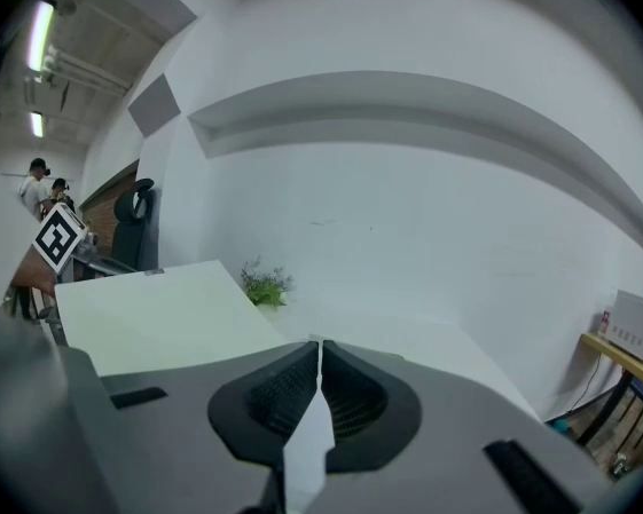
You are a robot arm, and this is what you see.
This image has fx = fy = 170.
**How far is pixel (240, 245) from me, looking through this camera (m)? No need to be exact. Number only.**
0.65

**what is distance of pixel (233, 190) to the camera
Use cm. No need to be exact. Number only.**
65

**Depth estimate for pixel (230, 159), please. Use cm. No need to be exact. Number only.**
64

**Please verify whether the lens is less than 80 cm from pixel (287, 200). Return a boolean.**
True

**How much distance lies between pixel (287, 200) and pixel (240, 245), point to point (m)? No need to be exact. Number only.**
0.26

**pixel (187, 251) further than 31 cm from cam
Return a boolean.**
True

